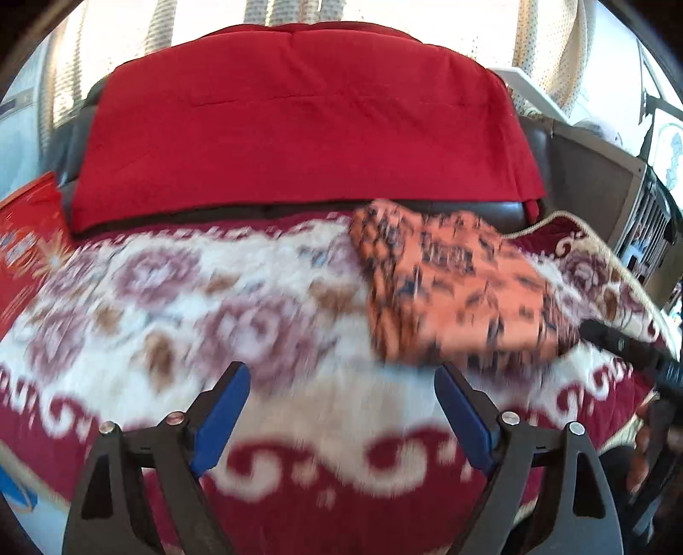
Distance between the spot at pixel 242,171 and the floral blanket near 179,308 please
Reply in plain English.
Just about 34.2 centimeters.

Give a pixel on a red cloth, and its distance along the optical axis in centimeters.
299,120, 47.3 centimeters

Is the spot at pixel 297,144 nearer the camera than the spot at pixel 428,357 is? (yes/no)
No.

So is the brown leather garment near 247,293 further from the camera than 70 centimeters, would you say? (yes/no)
There isn't a brown leather garment in this view.

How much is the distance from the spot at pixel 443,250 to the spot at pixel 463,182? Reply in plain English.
Approximately 35.6 centimeters.

